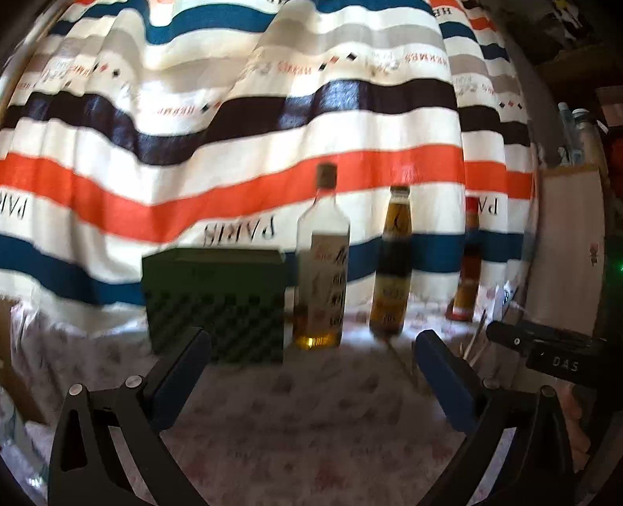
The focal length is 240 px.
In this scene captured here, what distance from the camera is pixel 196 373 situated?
8.7cm

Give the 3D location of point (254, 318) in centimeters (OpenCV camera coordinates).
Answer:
(-6.5, 7.3, 26.2)

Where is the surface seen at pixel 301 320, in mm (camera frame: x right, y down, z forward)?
(-13, 91, 319)

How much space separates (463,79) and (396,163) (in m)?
0.303

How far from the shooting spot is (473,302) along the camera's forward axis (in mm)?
400

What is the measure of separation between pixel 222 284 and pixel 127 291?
0.186 metres

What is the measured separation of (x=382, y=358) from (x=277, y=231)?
248 mm

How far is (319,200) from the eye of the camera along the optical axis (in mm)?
325

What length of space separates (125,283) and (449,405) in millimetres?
391

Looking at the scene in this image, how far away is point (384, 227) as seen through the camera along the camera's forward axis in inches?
14.74

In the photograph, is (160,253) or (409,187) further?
(409,187)

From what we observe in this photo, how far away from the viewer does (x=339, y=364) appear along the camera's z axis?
1.026 ft

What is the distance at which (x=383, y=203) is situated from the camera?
37.2 cm

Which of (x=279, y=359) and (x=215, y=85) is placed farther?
(x=215, y=85)

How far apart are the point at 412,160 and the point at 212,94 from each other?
13.88 inches

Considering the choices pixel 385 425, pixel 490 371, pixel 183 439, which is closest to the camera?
pixel 183 439

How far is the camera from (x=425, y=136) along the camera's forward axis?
0.325 m

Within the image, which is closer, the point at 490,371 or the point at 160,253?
the point at 160,253

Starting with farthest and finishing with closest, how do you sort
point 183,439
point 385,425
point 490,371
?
point 490,371 → point 385,425 → point 183,439

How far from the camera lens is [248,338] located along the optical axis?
264mm

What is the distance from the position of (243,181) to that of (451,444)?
0.524m

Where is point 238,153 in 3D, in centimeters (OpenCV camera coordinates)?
(-10.2, -14.1, 31.3)

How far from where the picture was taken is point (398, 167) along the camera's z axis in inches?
14.46
